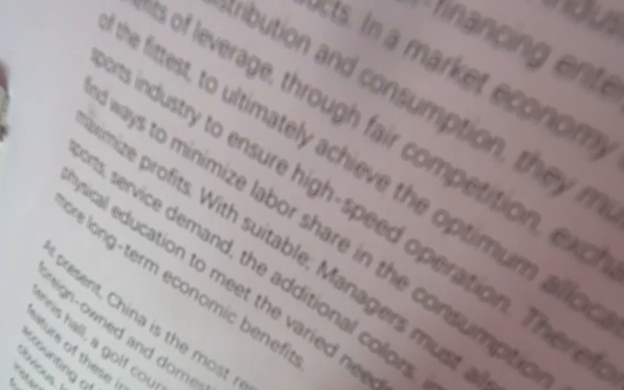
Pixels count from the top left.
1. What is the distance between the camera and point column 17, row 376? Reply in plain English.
I'd estimate 10.1 centimetres.
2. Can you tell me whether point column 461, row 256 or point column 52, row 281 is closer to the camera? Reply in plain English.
The nearer one is point column 461, row 256.
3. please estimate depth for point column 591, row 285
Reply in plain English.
It's 6.6 centimetres away.
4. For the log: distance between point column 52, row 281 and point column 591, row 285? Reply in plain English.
Roughly 9.9 centimetres.
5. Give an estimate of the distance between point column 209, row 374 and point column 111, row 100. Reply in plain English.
Approximately 5.3 centimetres.
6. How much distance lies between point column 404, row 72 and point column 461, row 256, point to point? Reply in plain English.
Around 2.6 centimetres.
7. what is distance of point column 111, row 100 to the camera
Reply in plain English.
I'd say 8.3 centimetres.
